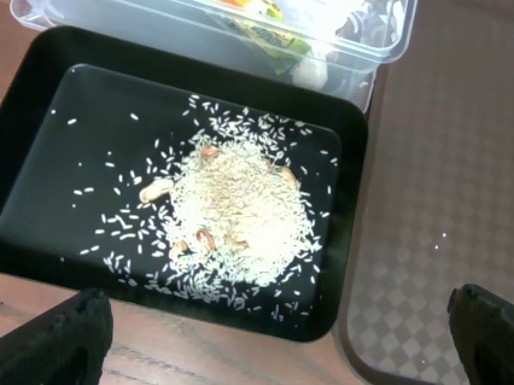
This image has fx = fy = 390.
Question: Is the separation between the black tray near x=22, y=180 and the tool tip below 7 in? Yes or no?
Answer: No

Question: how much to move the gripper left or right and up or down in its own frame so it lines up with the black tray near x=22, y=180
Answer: 7.9 in to the left, 2.8 in down

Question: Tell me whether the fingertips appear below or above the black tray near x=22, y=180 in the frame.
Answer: Below

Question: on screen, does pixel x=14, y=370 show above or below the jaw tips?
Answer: Below

